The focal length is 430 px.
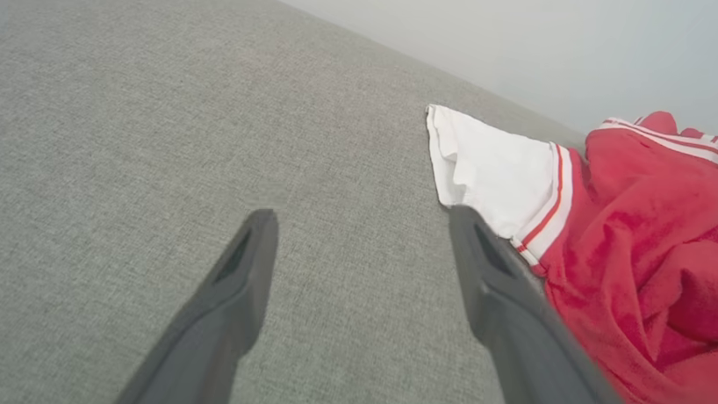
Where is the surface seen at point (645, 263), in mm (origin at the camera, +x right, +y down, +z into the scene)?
(160, 34, 242)

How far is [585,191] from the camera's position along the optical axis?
1.041ft

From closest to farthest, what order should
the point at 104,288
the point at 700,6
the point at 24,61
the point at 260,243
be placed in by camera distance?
the point at 260,243 < the point at 104,288 < the point at 24,61 < the point at 700,6

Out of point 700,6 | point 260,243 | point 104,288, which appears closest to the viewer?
point 260,243

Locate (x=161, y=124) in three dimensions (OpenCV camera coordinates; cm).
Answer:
(-11.9, -4.7, 25.8)

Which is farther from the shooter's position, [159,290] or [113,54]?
[113,54]

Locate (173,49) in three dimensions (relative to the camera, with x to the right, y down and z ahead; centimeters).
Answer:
(-14.1, -11.5, 31.7)

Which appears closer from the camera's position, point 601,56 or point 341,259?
point 341,259

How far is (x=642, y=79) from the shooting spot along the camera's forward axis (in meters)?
0.58

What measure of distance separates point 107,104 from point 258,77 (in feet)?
0.34

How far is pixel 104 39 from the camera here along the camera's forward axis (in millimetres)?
306

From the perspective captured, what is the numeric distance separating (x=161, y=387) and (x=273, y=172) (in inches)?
7.77

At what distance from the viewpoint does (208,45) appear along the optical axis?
0.33 m

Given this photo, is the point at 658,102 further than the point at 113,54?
Yes

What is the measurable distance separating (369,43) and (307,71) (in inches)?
4.24

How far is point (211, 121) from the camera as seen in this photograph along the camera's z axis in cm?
27.0

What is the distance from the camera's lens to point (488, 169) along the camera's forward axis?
1.021 ft

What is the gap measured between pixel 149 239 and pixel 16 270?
5.3cm

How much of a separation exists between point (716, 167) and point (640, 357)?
0.21 metres

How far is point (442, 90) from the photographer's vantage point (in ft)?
1.28

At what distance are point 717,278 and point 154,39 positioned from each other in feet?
1.30

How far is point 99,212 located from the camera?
0.21 m

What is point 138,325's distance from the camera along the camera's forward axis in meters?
0.19
